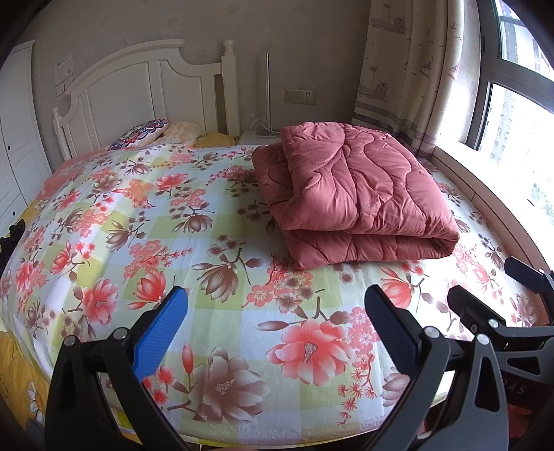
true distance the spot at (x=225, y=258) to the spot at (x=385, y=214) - 21.4cm.
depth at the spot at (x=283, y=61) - 92.4cm.
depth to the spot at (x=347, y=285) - 25.9cm.
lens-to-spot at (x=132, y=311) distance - 22.1cm.
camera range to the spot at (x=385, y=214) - 21.5cm.
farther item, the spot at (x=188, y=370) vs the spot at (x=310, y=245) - The spot at (x=310, y=245).
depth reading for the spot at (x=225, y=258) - 29.2cm.
